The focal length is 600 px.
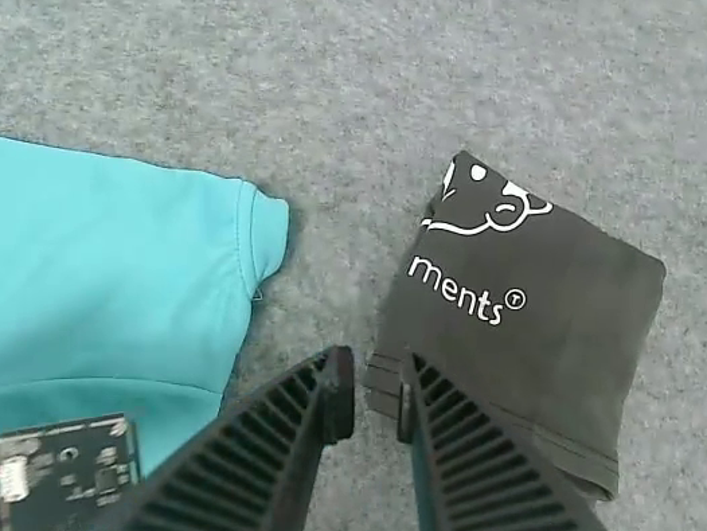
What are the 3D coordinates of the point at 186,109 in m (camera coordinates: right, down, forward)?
(-0.101, -0.094, 0.375)

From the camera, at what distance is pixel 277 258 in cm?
35.1

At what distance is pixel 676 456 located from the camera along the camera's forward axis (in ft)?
1.180

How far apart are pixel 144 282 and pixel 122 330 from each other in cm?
2.7

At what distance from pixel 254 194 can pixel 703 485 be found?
321mm

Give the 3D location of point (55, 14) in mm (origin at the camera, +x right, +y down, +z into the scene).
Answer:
(-179, -152, 380)

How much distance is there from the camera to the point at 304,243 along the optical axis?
36.1cm

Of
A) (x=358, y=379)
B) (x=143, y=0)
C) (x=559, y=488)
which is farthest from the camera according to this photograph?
(x=143, y=0)

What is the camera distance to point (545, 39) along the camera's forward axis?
45.0cm

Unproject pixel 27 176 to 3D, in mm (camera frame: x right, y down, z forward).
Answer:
(-176, -48, 342)

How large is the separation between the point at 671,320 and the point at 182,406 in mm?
309

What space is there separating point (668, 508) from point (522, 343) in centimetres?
13.3

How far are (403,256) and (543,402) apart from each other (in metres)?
0.117

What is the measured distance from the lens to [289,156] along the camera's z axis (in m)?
0.378

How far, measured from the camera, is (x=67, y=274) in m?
0.331

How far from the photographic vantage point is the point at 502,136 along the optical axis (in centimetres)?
41.4

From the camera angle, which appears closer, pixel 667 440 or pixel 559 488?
pixel 559 488

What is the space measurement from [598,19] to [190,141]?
1.078 feet

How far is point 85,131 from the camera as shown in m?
0.359

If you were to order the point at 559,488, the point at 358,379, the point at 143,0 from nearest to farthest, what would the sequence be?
1. the point at 559,488
2. the point at 358,379
3. the point at 143,0

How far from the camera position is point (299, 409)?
0.369 feet

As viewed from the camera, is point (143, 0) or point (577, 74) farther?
point (577, 74)

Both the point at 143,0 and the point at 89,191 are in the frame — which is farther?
the point at 143,0
